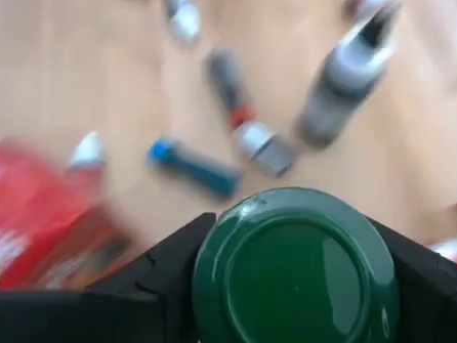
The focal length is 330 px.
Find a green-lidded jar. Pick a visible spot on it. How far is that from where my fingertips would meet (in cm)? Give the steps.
Where the fingertips would meet: pixel (289, 225), depth ~ 10.9 cm
Green-lidded jar: pixel (296, 288), depth ~ 6.9 cm
Forward = object depth - fingertip depth = 6.9 - 10.9 = -4.0 cm
Right of the fingertips ~ -0.2 cm
Down from the fingertips ~ 0.6 cm
Straight-line distance = sqrt(forward**2 + right**2 + down**2) = sqrt((-4.0)**2 + (-0.2)**2 + 0.6**2) = 4.0 cm
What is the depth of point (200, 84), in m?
0.271
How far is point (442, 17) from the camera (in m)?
0.333
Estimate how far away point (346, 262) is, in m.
0.071
